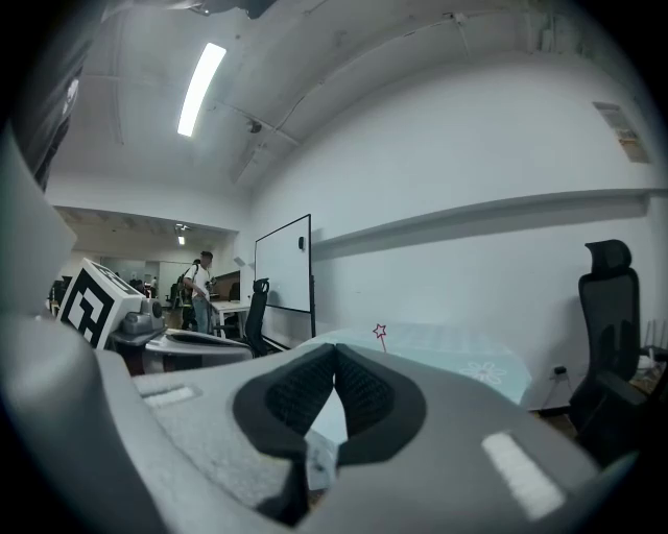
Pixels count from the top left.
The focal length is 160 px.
Depth to the person @ (x=200, y=285), please. Report lengths in m. Roughly is fine.

2.0

Depth to the surface at (x=258, y=153), please. Report lengths in m. Roughly is fine.

2.1

Depth to the surface at (x=392, y=215), please. Report lengths in m. Roughly is fine.

1.1

Depth to the surface at (x=201, y=197), please. Report lengths in m. Roughly is fine.

2.3

Depth to the surface at (x=295, y=298), please. Report lengths in m. Roughly is fine.

1.4

Depth to the surface at (x=336, y=193), please. Report lengths in m. Roughly is fine.

1.4

